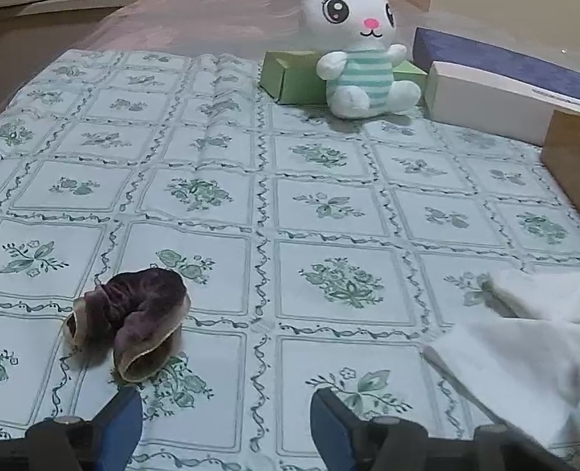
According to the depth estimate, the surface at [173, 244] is 32 cm from the camera.
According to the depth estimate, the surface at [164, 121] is 47 cm from the camera.
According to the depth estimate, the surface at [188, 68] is 61 cm from the camera.
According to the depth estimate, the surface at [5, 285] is 26 cm from the camera.
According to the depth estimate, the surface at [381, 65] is 51 cm from the camera.
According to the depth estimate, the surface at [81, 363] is 23 cm from the camera.
